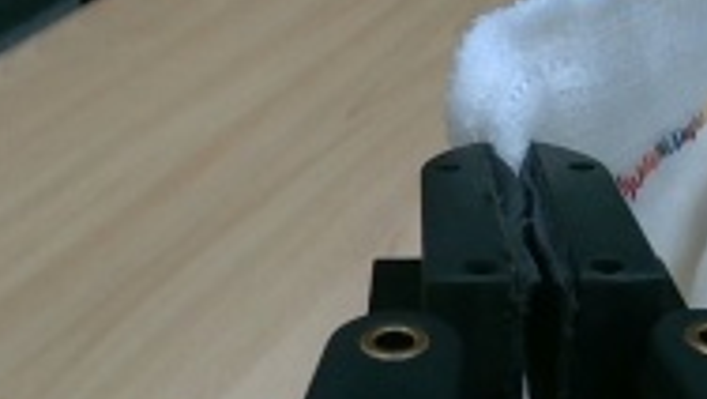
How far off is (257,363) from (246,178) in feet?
0.300

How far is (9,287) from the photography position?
0.313 metres

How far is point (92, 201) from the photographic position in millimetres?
341

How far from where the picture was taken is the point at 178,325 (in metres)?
0.288

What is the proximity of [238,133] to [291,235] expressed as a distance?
2.70 inches

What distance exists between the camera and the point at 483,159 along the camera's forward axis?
100 mm

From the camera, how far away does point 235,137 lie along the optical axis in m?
0.358

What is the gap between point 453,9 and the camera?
1.334ft

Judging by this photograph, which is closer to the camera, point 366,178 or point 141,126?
point 366,178

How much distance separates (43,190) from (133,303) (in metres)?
0.081

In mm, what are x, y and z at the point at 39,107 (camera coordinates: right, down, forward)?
(-142, -42, 393)

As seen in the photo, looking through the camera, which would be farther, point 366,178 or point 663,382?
point 366,178

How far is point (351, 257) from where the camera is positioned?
29.8 centimetres

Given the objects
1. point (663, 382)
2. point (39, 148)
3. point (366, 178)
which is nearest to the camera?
point (663, 382)

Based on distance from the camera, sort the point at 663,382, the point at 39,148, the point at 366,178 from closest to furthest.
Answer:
the point at 663,382 < the point at 366,178 < the point at 39,148

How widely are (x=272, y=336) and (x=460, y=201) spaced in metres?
0.196

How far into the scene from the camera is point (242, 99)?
377mm

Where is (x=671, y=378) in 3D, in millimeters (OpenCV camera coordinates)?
(27, 15, 66)

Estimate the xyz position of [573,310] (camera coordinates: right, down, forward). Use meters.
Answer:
(0.021, 0.011, 0.077)

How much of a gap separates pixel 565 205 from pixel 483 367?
0.021 meters

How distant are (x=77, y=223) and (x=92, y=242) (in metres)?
0.014

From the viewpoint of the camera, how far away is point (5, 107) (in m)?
0.396
